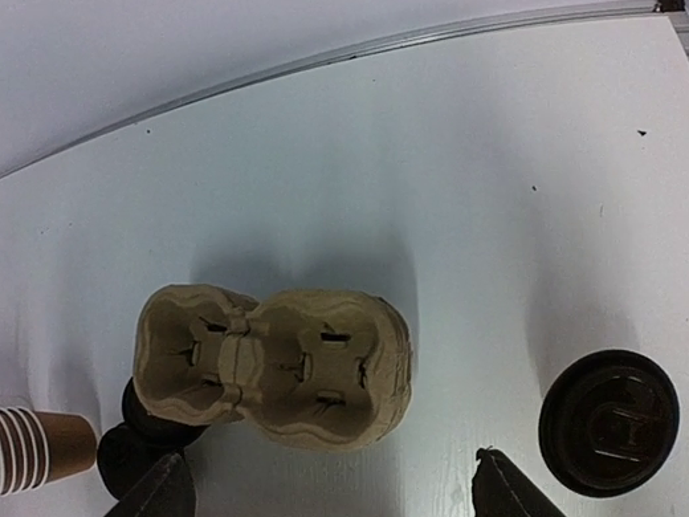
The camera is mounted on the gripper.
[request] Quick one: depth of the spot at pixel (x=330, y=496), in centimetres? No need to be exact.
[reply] 35 centimetres.
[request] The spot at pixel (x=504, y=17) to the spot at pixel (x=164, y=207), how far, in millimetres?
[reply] 413 millimetres.
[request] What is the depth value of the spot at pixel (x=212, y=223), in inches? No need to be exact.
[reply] 18 inches.
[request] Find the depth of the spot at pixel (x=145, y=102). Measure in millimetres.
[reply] 518 millimetres.
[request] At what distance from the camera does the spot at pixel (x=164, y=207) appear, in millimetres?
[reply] 473 millimetres.
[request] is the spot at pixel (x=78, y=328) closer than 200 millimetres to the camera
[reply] No.
